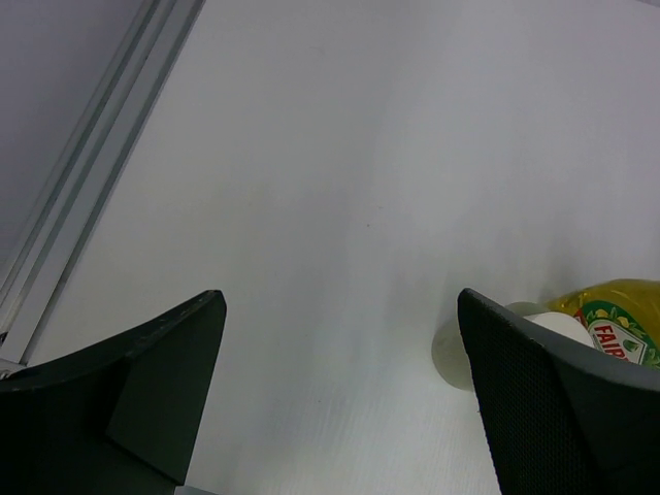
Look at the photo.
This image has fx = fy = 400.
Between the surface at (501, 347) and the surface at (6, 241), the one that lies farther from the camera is the surface at (6, 241).
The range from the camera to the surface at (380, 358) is 38.8 cm.
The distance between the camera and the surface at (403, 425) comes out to 37.3 cm.
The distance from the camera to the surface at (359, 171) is 43.9 cm.
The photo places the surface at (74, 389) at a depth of 6.8 cm.
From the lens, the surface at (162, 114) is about 43.9 cm away.
